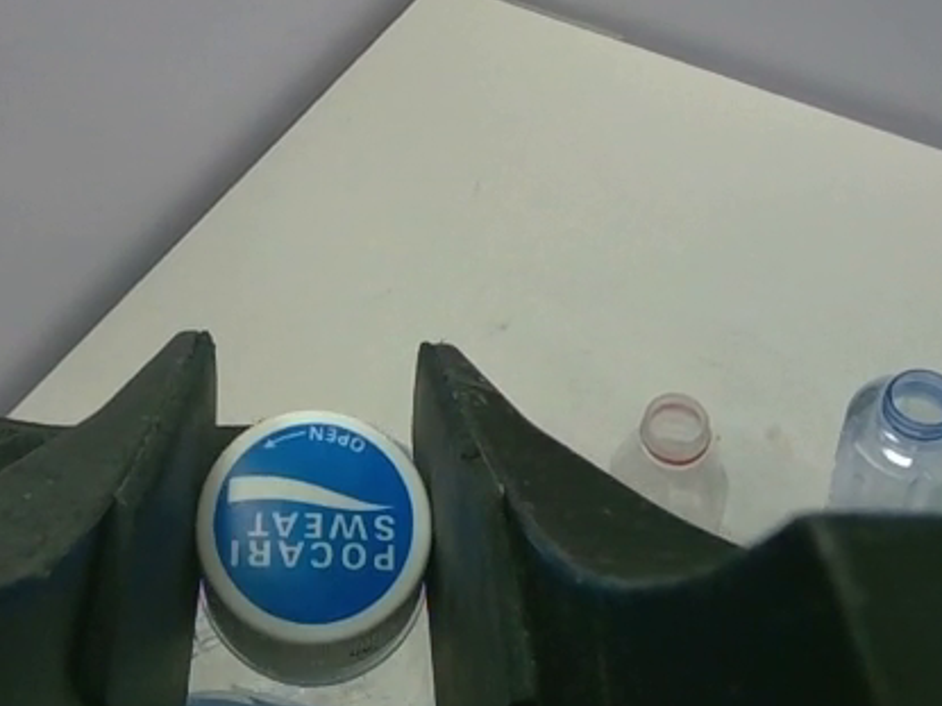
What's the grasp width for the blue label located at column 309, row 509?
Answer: about 2.3 centimeters
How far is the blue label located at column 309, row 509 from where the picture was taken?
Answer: about 12.0 centimeters
